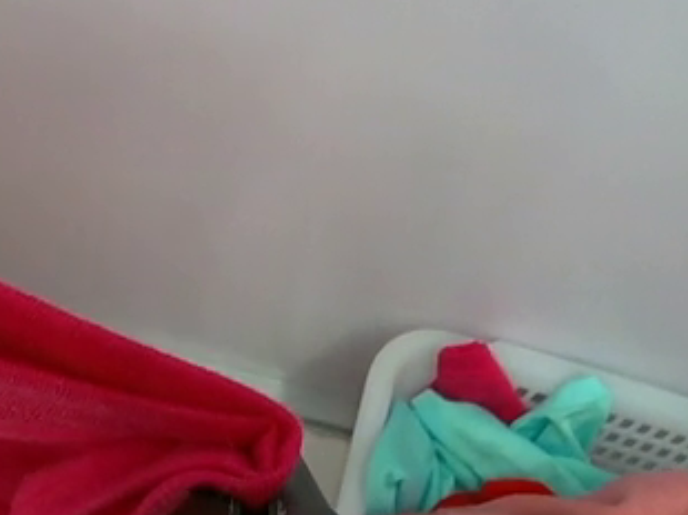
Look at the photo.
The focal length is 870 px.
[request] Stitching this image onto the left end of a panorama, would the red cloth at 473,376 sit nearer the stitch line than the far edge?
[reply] Yes
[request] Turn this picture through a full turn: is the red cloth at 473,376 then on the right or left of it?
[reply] Right
